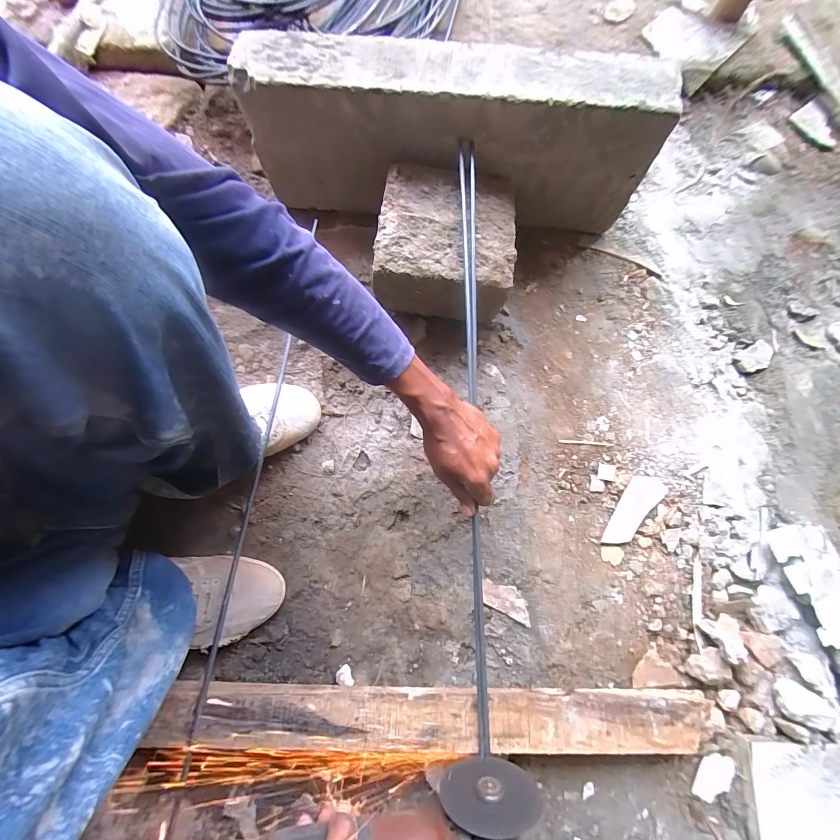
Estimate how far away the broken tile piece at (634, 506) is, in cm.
54.0
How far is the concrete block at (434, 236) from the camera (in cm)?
54.5
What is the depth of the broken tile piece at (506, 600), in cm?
50.6
